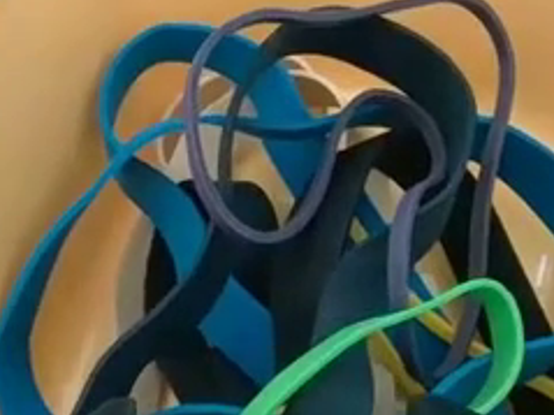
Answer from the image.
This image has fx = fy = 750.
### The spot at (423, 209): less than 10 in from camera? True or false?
true

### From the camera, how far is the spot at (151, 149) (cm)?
20 cm

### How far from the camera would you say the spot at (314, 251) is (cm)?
15 cm

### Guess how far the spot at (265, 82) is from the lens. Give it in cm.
18 cm

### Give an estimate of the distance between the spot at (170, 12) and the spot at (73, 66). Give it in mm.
38 mm

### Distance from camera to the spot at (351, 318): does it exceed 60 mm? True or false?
true

